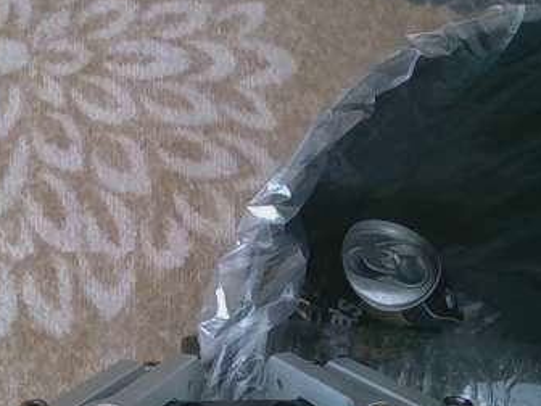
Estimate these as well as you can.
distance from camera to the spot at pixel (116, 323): 17 inches.
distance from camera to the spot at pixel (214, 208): 19 inches.
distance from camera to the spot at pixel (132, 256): 18 inches.
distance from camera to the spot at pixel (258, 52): 21 inches.
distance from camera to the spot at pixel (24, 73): 19 inches.
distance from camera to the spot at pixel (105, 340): 17 inches.
